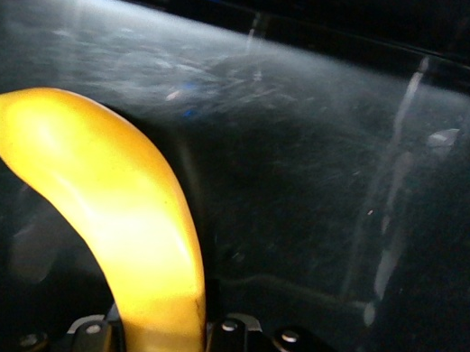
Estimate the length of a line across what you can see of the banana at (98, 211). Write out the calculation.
Actual span: about 10.8 cm
Edges: (2, 93), (203, 340)
Span in the image = sqrt((203 - 2)^2 + (340 - 93)^2) = 318 px
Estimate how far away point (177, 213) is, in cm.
11.4
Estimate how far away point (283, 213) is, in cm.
16.3
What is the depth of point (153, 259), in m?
0.114
